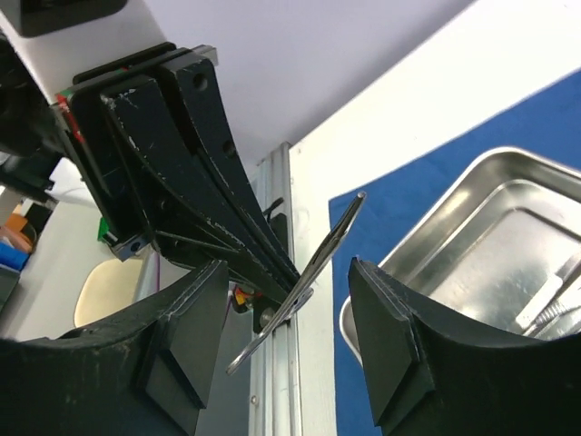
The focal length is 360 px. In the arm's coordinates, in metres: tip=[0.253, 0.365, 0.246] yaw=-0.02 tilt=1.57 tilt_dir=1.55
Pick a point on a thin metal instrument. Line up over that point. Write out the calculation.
Thin metal instrument: pixel (297, 297)
Where the gripper would land: (495, 380)
Gap right in the picture ≈ -0.017 m
Gap up in the picture ≈ 0.001 m
Picture right, in the arm's axes = (cos(yaw), sin(yaw)) = (cos(-0.02), sin(-0.02)) = (1.000, -0.020)
Picture up, in the arm's axes = (-sin(yaw), cos(yaw)) = (0.020, 1.000)
Move = gap right × picture right + gap up × picture up = -0.017 × (1.000, -0.020) + 0.001 × (0.020, 1.000) = (-0.017, 0.001) m
New position = tip + move = (0.253, 0.365) + (-0.017, 0.001) = (0.236, 0.366) m
Distance to move = √((-0.017)² + 0.001²) = 0.017 m
Already lined up (within 0.02 m)? 0.017 < 0.02, so yes
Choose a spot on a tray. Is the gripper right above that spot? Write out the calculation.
Tray: pixel (503, 229)
Where the gripper would land: (495, 380)
Gap right in the picture ≈ 0.053 m
Gap up in the picture ≈ 0.124 m
Picture right, in the arm's axes = (cos(yaw), sin(yaw)) = (cos(-0.02), sin(-0.02)) = (1.000, -0.020)
Picture up, in the arm's axes = (-sin(yaw), cos(yaw)) = (0.020, 1.000)
Move = gap right × picture right + gap up × picture up = 0.053 × (1.000, -0.020) + 0.124 × (0.020, 1.000) = (0.055, 0.123) m
New position = tip + move = (0.253, 0.365) + (0.055, 0.123) = (0.308, 0.488) m
Distance to move = √(0.055² + 0.123²) = 0.135 m
Lined up (within 0.02 m)? 0.135 ≥ 0.02, so no
